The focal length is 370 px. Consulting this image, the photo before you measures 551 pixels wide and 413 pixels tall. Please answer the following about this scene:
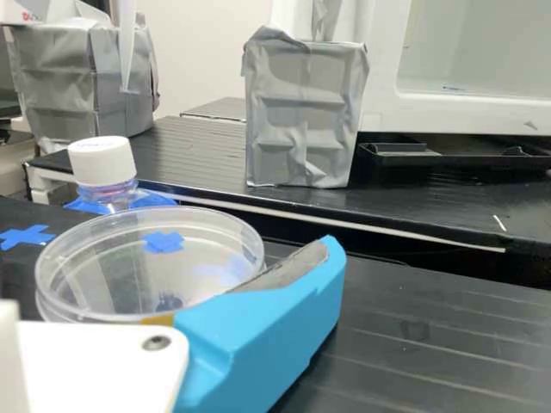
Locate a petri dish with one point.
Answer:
[151,268]

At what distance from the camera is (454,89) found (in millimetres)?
432

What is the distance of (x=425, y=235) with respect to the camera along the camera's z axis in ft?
0.858

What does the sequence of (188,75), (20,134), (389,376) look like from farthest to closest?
(188,75) > (20,134) > (389,376)

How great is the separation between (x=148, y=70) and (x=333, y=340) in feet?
1.408

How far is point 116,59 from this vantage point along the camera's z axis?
395 mm

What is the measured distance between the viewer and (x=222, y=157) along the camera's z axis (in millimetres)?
396

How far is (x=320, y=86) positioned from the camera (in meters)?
0.285

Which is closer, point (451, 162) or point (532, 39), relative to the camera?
point (451, 162)

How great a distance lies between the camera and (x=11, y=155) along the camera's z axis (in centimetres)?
46.6

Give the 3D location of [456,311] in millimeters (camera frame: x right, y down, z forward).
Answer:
(75, 45, 161)

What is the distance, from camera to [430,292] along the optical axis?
17.2cm

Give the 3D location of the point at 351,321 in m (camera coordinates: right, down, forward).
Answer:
(0.029, 0.046, 0.149)

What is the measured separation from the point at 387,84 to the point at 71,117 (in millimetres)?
315

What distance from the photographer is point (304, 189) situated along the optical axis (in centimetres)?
31.1

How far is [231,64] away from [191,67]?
12.5cm

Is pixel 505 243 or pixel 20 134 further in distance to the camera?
pixel 20 134

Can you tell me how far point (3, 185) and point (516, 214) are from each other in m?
0.536
